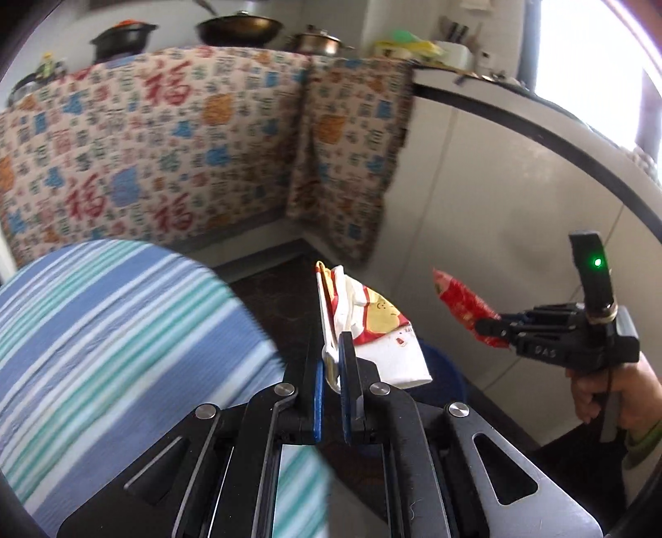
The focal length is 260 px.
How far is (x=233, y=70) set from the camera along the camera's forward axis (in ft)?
1.480

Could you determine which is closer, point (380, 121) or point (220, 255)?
point (380, 121)

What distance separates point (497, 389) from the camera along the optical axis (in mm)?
540

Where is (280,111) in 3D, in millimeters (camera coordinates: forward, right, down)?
(615, -136, -464)

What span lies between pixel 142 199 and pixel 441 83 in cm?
75.7

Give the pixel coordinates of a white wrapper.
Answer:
(382, 331)

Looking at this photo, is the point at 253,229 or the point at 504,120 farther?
the point at 253,229

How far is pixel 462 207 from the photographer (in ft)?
1.651

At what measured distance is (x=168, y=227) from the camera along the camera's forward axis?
602 mm

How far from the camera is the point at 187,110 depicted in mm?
450

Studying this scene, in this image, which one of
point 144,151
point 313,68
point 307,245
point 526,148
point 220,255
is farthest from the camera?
point 307,245

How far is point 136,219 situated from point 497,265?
0.885 metres

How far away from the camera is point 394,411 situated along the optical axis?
0.065 m

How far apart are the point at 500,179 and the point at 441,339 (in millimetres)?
455

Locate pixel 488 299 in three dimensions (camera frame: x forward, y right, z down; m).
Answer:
(0.519, 0.379, 0.060)

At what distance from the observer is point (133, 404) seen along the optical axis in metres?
0.160

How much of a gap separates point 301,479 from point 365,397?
14.5cm

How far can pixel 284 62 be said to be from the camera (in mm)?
512
